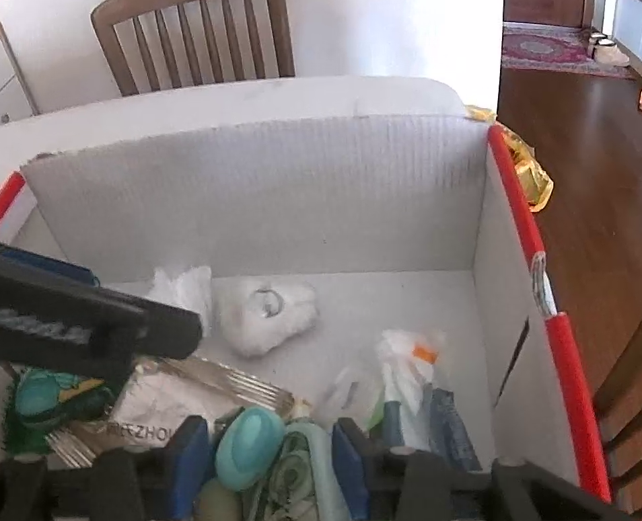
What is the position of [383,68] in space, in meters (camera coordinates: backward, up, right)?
(-1.238, 0.504, 0.170)

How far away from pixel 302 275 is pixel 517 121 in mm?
1836

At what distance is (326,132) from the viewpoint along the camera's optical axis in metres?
0.256

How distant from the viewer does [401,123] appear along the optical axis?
248mm

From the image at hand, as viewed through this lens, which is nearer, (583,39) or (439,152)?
(439,152)

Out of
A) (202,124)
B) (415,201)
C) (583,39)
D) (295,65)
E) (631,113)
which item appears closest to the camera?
(415,201)

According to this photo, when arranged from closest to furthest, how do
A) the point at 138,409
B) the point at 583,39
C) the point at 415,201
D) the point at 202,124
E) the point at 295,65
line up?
the point at 138,409 < the point at 415,201 < the point at 202,124 < the point at 295,65 < the point at 583,39

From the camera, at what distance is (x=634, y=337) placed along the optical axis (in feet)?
1.596

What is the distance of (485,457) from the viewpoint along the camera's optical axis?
0.753ft

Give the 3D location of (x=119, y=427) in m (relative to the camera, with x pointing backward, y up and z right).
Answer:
(-0.211, -0.078, -0.094)

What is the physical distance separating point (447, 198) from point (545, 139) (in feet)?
5.743

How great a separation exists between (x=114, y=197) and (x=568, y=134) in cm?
194.2

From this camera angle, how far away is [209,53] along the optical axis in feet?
3.755

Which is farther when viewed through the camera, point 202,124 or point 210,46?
point 210,46

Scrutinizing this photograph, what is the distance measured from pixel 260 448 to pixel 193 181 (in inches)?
6.15

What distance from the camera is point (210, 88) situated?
21.65 inches

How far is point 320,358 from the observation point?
0.281m

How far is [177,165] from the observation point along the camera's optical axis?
27.3 centimetres

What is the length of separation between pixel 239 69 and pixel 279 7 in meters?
0.212

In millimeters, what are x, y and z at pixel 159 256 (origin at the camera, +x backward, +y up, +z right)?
(-320, 4, -106)

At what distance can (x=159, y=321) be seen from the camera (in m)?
0.145

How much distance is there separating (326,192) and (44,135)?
0.443 m

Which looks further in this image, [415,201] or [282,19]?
[282,19]
